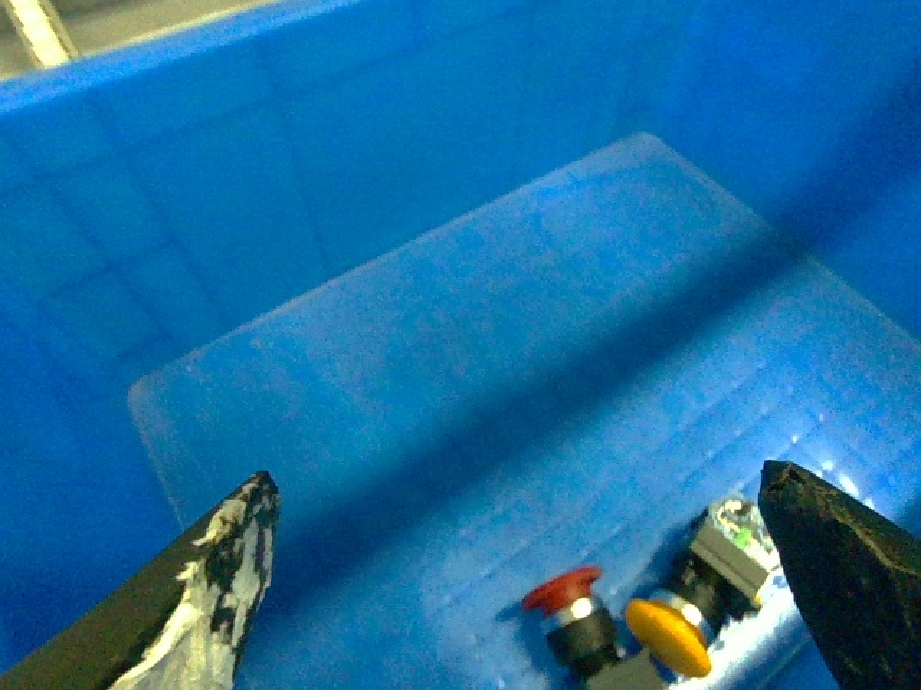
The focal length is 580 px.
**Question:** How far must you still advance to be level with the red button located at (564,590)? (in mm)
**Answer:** 81 mm.

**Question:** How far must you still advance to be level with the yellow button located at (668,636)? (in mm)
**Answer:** 65 mm.

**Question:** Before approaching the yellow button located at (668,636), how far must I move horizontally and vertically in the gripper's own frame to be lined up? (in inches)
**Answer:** Right by 2.6 in / down by 5.5 in.

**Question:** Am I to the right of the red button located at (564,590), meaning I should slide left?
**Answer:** No.

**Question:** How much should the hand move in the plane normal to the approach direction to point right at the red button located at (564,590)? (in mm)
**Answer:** Right by 27 mm / down by 132 mm.

